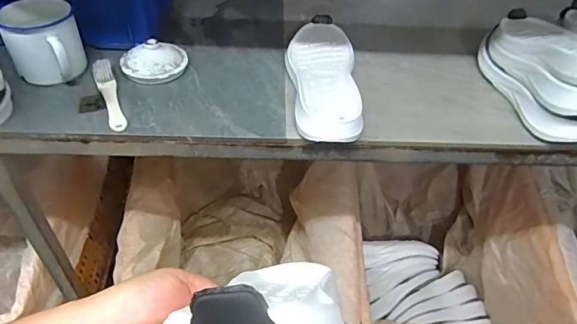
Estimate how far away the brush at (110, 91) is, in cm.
64.7
